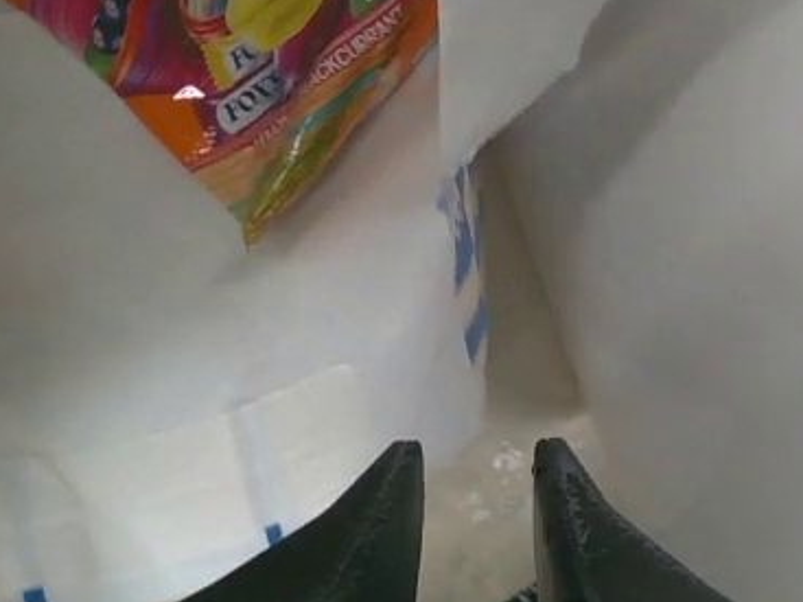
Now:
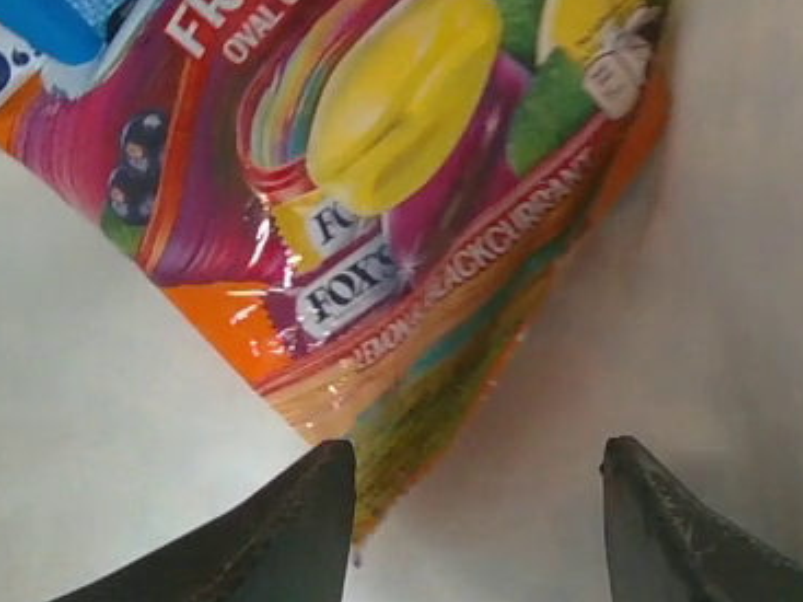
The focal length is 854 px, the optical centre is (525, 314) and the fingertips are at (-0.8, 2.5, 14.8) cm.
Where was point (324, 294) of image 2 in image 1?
[235, 104]
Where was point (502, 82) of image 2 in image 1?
out of view
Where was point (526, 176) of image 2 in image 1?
[361, 18]
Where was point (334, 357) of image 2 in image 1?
[240, 146]
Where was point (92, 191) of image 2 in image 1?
[79, 31]
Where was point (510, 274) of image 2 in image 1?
[352, 81]
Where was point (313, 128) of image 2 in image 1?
out of view
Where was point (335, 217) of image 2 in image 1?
[244, 53]
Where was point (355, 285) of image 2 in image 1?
[256, 98]
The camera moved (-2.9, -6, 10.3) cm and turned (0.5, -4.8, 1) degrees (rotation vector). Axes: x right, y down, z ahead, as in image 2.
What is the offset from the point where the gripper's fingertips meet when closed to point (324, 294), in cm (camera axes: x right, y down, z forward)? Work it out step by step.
Same point in image 1: (235, 104)
Lens distortion: small
Corrected for the turn = (235, 104) rotated by (-0.5, 4.8, -1) degrees = (310, 121)
Parallax in y = 121 - 294 = -173 px
Pixels from centre = 121 - 314 = -193 px
Depth = (focal length × move down - pixels from centre × move ahead) / parallax = (854 × (-6) - (-193) × 10.3) / (-173) = (-5124 - (-1987.9)) / (-173) = -3136.1 / (-173) = 18.1 cm
Right of the camera = (x - centre x) × depth / focal length = (324 - 525) × 18.1 / 854 = -4.3 cm
Down from the camera = (y - centre y) × depth / focal length = (294 - 314) × 18.1 / 854 = -0.4 cm
From the fingertips = (right, down, depth) - fingertips = (-4.3, -0.4, 18.1) - (-0.8, 2.5, 14.8) = (-3.5, -2.9, 3.3) cm
Between the fingers? no
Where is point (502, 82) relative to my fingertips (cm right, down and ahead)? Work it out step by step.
Same point in image 1: out of view, so can't triangulate
Depth ≈ 15.8 cm
Right of the camera = (x - centre x) × depth / focal length = (502 - 525) × 15.8 / 854 = -0.4 cm
Down from the camera = (y - centre y) × depth / focal length = (82 - 314) × 15.8 / 854 = -4.3 cm
From the fingertips = (right, down, depth) - fingertips = (-0.4, -4.3, 15.8) - (-0.8, 2.5, 14.8) = (0.4, -6.8, 1.0) cm
Between the fingers? no
